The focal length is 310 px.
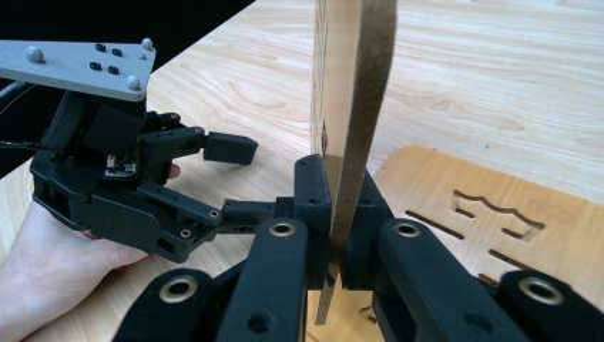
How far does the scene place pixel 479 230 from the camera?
6.59 inches

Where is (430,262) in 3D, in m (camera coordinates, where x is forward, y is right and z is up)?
(0.062, 0.026, -0.019)

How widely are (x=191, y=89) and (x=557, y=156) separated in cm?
36.3

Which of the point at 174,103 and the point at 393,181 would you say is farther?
the point at 174,103

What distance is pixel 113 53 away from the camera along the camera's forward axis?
0.486 ft

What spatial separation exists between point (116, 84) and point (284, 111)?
0.18 metres

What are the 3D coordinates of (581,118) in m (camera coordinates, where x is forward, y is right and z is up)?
(0.203, 0.185, 0.034)

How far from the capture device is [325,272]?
0.279ft

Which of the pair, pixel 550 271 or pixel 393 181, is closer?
pixel 550 271

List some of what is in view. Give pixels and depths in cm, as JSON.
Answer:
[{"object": "flat board", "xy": [499, 207], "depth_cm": 17.2}]

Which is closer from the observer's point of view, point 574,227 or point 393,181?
point 574,227

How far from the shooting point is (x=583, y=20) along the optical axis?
263 millimetres

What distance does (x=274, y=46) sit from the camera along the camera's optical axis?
1.288 feet

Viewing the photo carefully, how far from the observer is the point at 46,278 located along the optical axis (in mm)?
181

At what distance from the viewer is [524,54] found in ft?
0.84

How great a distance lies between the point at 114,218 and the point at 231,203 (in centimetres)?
6.2

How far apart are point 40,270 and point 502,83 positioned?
1.126 feet

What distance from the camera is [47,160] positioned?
0.506 ft
